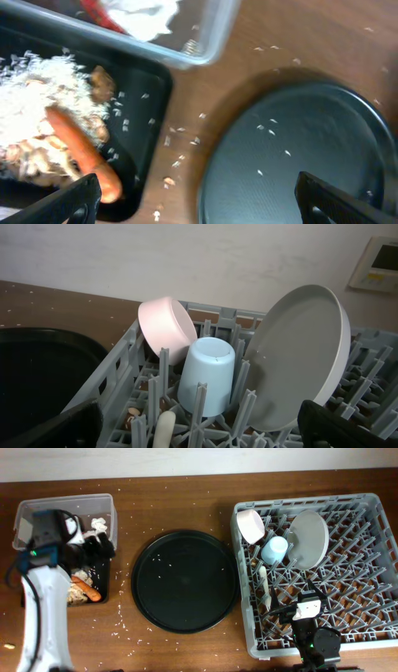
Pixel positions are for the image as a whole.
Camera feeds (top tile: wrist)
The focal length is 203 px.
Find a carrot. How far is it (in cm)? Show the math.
Location: (84, 165)
Opposite edges: (53, 106), (117, 200)
Size in the image = sqrt((117 - 53)^2 + (200 - 106)^2) = 114 px
Actual size: about 13.1 cm
Distance from the camera = focal length * actual size / size in the image = 203 * 13.1 / 114 = 23.3 cm
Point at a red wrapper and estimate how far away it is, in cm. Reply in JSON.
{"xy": [100, 13], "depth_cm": 24.5}
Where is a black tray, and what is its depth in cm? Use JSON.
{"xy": [152, 118], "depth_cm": 26.8}
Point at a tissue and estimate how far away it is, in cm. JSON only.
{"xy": [140, 13], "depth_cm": 23.9}
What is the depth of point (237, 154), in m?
0.294
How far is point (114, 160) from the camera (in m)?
0.257
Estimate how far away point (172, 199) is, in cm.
27.6
